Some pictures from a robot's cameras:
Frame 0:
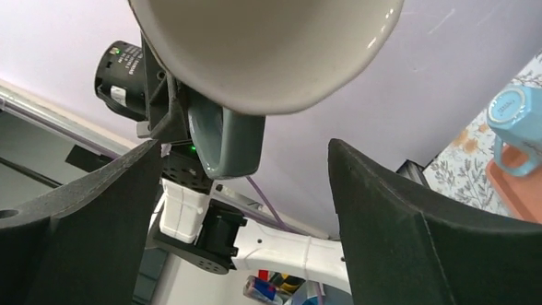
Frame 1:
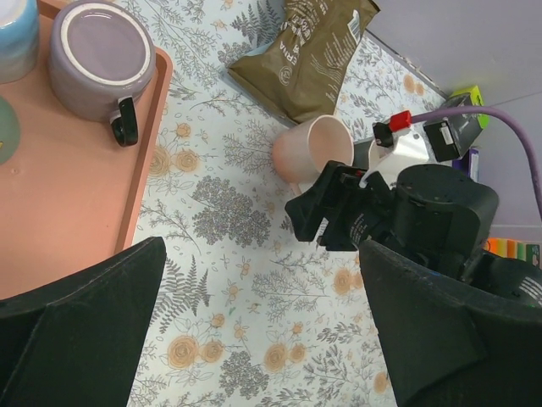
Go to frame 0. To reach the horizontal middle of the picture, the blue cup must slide left.
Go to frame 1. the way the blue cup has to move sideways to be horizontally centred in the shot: right.
